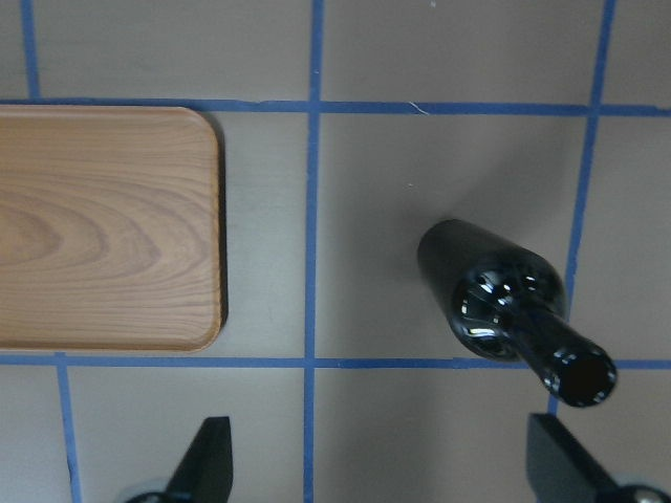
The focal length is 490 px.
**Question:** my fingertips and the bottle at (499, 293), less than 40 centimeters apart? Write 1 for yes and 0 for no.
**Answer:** 1

